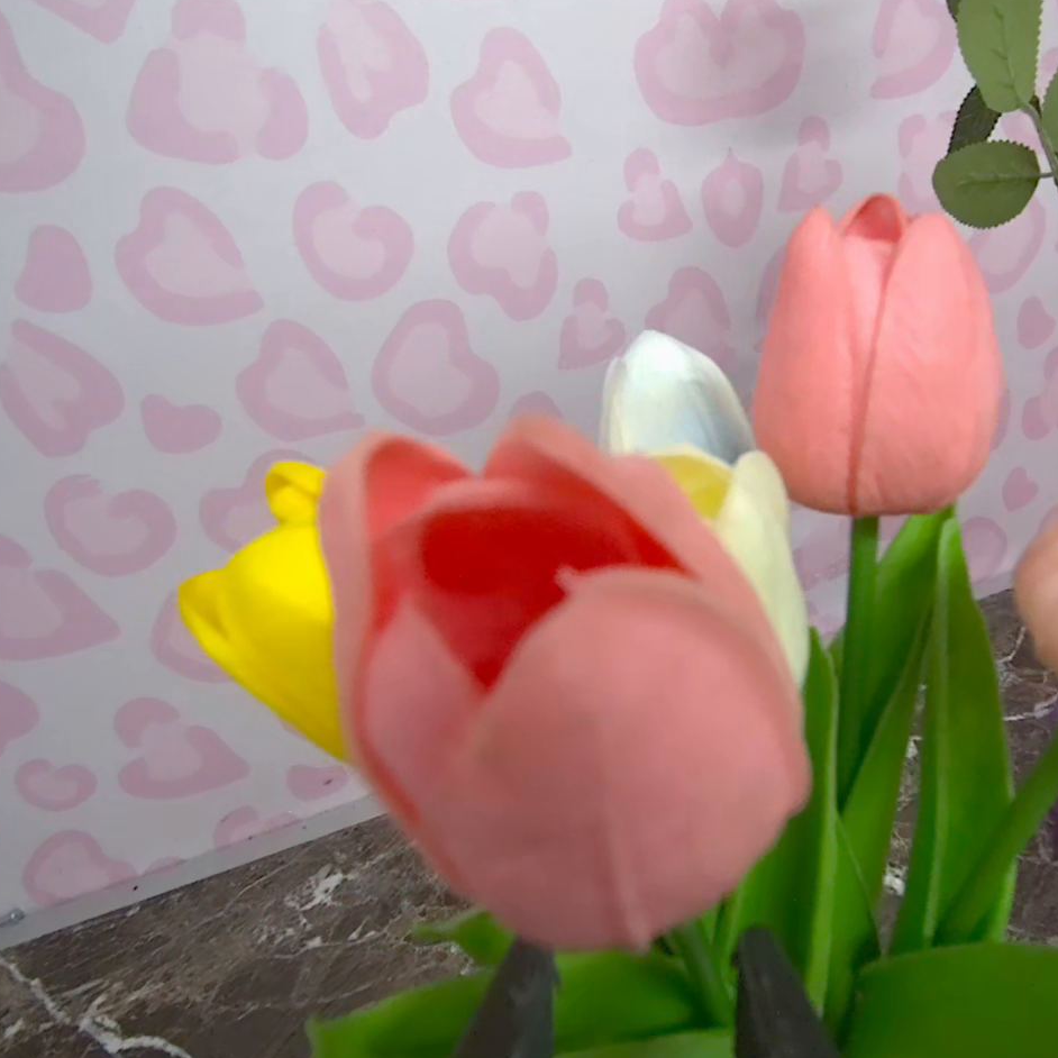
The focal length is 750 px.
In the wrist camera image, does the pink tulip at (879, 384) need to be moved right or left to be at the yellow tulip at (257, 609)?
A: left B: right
A

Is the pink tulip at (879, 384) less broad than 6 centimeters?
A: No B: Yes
B

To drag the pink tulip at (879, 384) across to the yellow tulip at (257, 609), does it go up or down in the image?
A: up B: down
B

